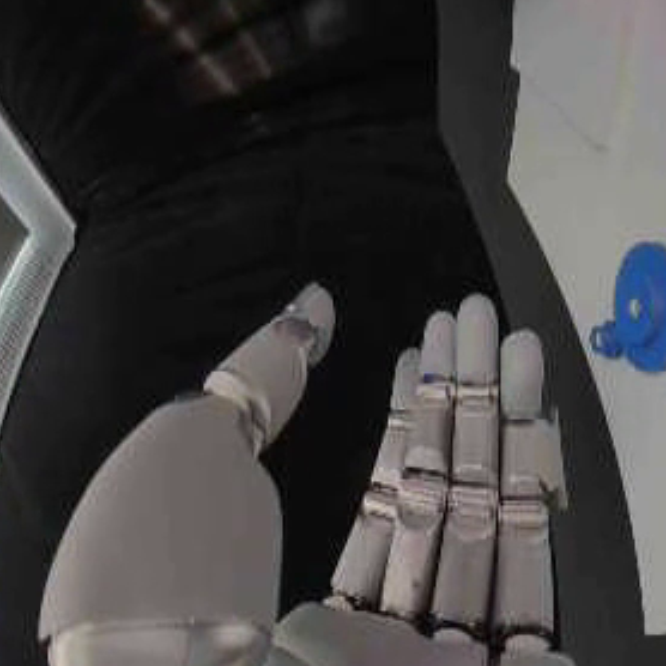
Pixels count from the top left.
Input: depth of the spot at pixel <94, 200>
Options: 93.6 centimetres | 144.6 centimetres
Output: 144.6 centimetres
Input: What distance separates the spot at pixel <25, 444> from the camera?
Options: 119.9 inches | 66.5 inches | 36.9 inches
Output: 36.9 inches
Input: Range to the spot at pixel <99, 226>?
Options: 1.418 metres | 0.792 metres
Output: 1.418 metres
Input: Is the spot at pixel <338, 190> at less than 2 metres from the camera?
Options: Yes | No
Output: Yes
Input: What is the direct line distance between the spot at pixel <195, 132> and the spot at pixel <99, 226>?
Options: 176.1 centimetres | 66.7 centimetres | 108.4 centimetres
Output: 66.7 centimetres
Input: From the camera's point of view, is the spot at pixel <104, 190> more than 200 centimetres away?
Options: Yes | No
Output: No
